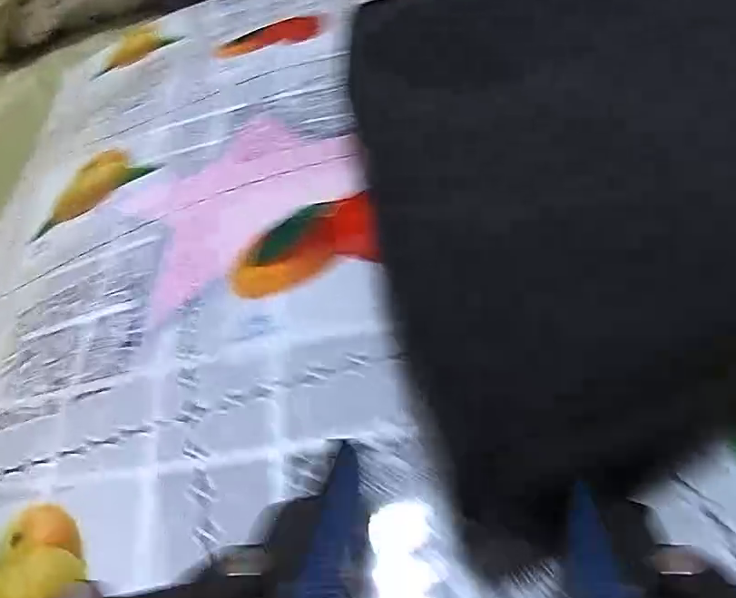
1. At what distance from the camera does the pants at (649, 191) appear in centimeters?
14.8
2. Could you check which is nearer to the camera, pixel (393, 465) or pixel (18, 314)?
pixel (393, 465)
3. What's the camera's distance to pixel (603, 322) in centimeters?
12.2
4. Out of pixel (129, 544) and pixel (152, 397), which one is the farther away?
pixel (152, 397)
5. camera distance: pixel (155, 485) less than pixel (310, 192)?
yep
